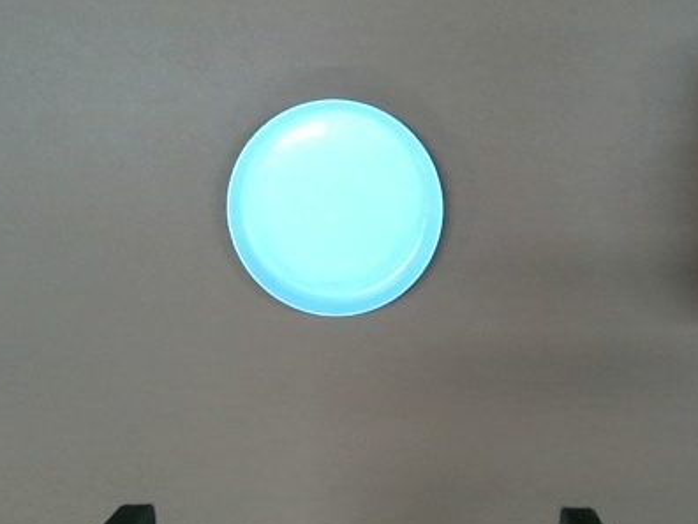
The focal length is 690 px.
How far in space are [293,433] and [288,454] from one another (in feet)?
0.072

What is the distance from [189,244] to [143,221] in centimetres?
4.5

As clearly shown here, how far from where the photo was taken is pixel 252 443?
64.5cm

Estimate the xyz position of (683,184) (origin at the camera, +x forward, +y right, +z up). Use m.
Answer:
(0.589, 0.298, 0.069)

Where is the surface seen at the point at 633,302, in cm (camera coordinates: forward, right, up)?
(60.7, 26.1, -3.7)

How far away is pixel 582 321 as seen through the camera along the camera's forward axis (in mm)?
612

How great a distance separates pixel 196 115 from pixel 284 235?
0.417 feet

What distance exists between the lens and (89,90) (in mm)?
607

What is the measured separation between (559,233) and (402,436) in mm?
237

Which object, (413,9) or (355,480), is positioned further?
(355,480)

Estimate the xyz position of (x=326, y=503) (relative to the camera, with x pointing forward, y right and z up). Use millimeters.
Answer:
(650, -21, -232)

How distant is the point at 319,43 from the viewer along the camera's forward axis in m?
0.591

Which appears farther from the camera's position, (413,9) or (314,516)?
(314,516)

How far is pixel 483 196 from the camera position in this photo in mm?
601

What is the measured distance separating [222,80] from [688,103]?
1.326 ft

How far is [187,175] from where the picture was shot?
0.613 m

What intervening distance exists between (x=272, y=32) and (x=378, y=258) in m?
0.212

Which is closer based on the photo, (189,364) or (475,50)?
(475,50)

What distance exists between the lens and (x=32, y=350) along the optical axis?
643mm

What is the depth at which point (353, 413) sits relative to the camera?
636 millimetres

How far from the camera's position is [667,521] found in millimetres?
635
